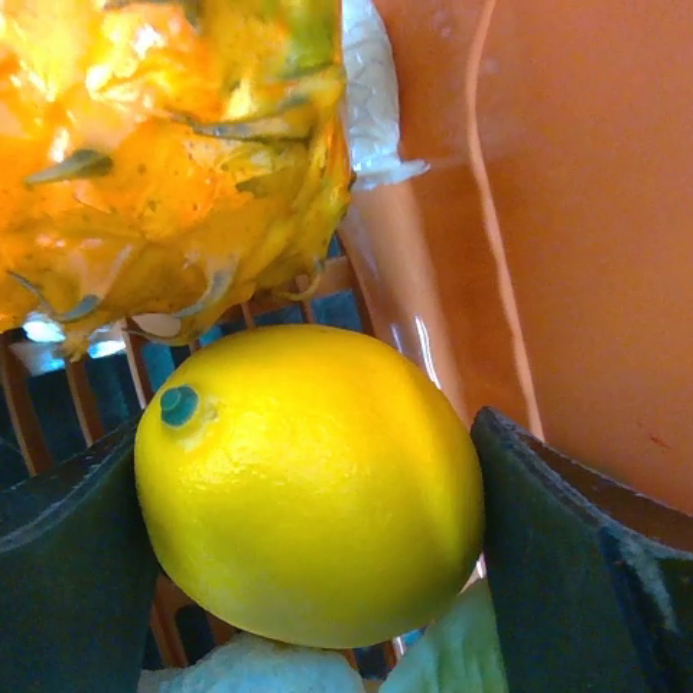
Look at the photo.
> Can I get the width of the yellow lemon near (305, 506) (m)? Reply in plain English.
From the image, the width of the yellow lemon near (305, 506) is estimated at 0.060 m.
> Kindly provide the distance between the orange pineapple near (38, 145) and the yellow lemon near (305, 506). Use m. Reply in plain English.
Going straight from the orange pineapple near (38, 145) to the yellow lemon near (305, 506) covers 0.064 m.
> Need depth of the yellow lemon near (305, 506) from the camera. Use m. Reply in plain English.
The yellow lemon near (305, 506) has a depth from the camera of 0.100 m.
